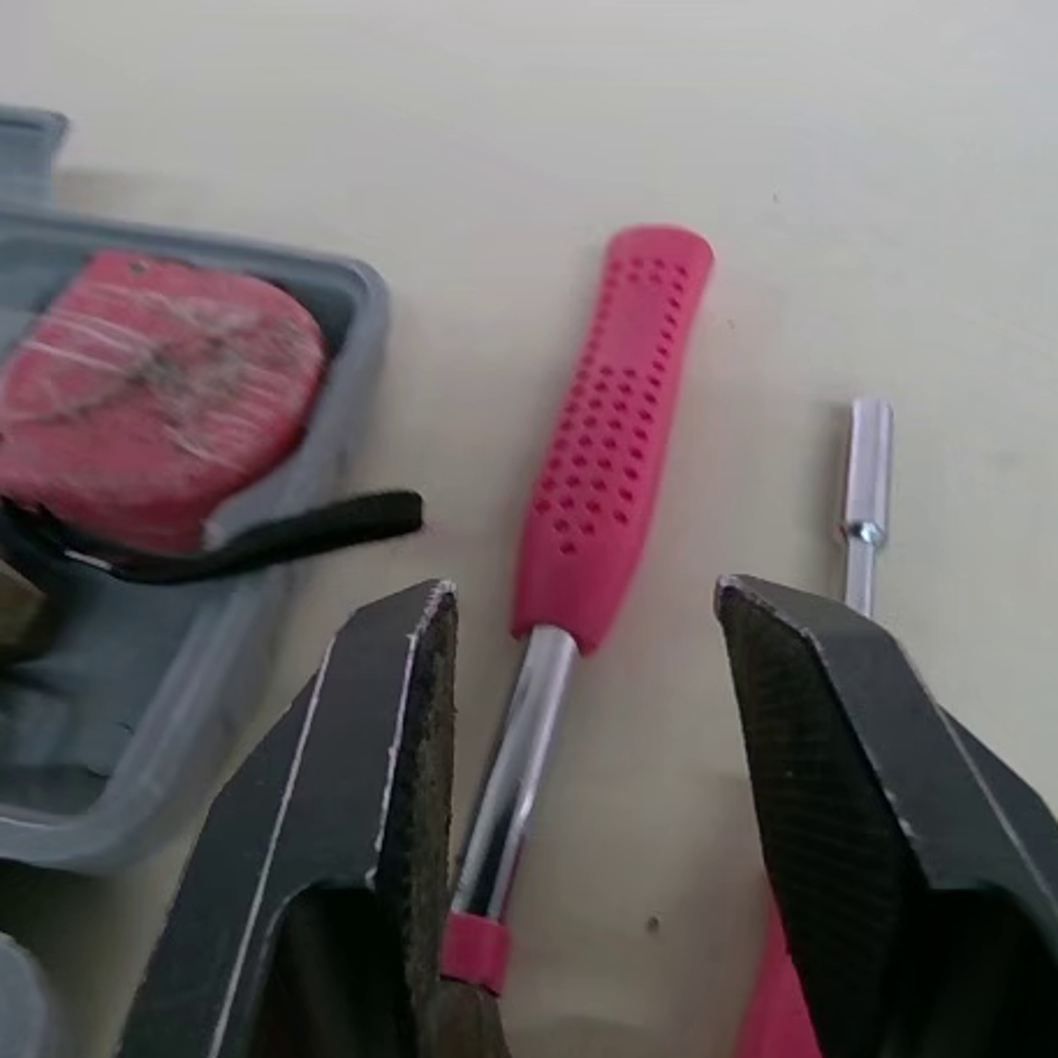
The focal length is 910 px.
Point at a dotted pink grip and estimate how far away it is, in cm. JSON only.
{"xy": [591, 510], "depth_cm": 15.6}
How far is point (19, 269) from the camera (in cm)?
19.5
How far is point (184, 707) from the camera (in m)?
0.124
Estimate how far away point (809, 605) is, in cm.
8.4
